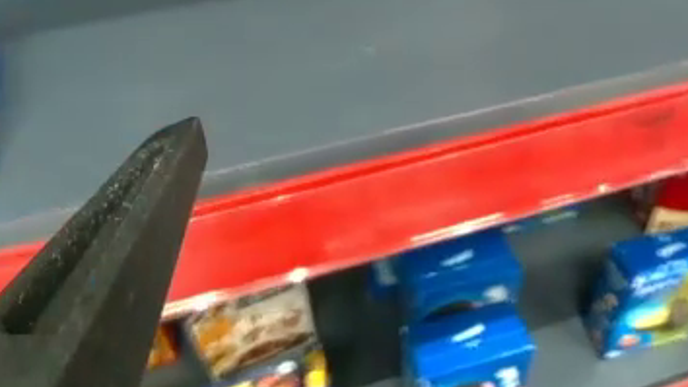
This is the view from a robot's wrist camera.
Q: which is deeper the spot at pixel (376, 352) or the spot at pixel (206, 253)
A: the spot at pixel (206, 253)
B: the spot at pixel (376, 352)
A: B
Q: Which has the larger distance to the camera, the spot at pixel (107, 251) or the spot at pixel (459, 146)?
A: the spot at pixel (459, 146)
B: the spot at pixel (107, 251)
A: A
Q: So how much further back is the spot at pixel (673, 269) than the spot at pixel (300, 74), then?
A: 536 mm
B: 361 mm
C: 164 mm
D: 243 mm
A: D
